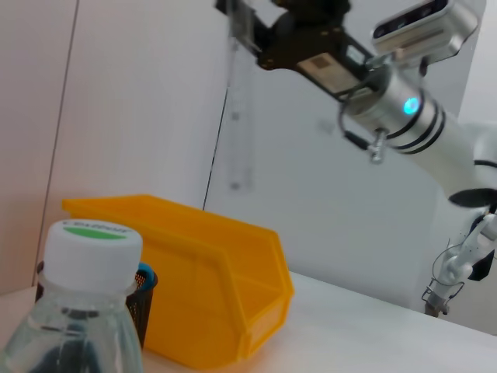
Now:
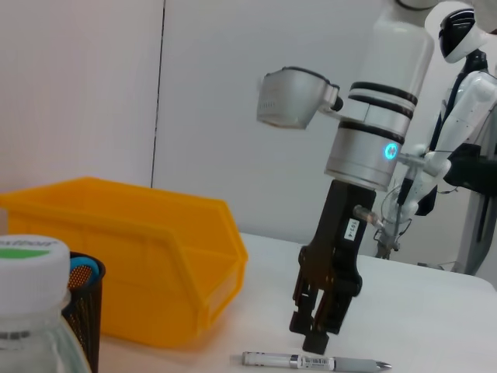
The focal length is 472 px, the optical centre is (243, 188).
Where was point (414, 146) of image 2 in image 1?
[472, 209]
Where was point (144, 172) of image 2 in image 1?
[198, 197]
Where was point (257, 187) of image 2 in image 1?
[308, 225]
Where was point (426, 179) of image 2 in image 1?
[483, 242]
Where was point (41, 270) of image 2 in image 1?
[116, 253]
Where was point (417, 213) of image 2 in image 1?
[470, 277]
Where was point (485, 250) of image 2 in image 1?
out of view
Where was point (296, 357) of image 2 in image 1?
out of view
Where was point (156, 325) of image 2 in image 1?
[196, 347]
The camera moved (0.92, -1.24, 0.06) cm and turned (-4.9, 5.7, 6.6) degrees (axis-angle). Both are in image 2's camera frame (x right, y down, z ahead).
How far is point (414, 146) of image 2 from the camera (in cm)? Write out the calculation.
Match in image 1: (472, 209)
Lens distortion: small
With the camera's turn undone = (472, 209) rotated by (4.9, -5.7, -6.6) degrees = (416, 146)
Parallax in x = 416 - 414 = 2 px, too small to triangulate
Depth ≈ 227.0 cm
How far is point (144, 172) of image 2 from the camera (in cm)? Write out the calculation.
Match in image 1: (198, 197)
Lens distortion: small
With the camera's turn undone = (198, 197) rotated by (4.9, -5.7, -6.6) degrees = (149, 164)
Parallax in y = 164 - 172 = -8 px, too small to triangulate
Depth ≈ 87.4 cm
